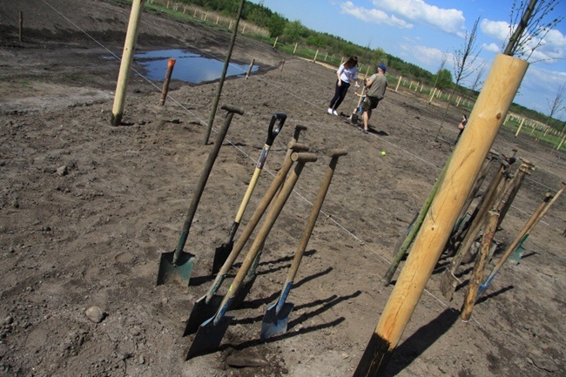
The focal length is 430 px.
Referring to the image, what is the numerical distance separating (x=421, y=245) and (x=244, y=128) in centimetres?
630

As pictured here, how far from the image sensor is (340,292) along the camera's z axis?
4.16 metres

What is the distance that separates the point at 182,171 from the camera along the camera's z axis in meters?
5.79

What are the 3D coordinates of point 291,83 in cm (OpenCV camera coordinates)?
(34, -427, 1731)

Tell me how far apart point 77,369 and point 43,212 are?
1.99 m

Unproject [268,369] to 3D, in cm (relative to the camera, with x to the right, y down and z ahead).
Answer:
(-10, 126, 298)

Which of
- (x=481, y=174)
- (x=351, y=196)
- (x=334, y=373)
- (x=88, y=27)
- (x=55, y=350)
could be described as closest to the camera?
(x=55, y=350)

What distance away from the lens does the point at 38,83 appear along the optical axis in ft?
28.3

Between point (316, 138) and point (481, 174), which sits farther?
point (316, 138)

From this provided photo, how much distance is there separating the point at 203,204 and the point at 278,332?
222 cm

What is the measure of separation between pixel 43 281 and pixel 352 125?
398 inches

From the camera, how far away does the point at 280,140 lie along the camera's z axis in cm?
869

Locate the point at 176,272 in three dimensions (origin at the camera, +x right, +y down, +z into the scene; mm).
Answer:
(-891, 706, 3568)

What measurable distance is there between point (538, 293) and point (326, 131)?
6.01 meters

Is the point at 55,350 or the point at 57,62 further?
the point at 57,62

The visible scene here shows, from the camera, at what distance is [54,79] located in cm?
932

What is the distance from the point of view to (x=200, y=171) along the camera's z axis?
5.98 meters

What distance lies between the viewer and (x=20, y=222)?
3779 mm

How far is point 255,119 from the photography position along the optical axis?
31.5ft

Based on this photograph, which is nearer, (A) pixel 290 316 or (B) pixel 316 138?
(A) pixel 290 316

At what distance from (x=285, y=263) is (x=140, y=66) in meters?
12.1

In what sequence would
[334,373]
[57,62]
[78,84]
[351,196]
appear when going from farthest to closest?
[57,62], [78,84], [351,196], [334,373]

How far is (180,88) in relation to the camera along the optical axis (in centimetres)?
1140
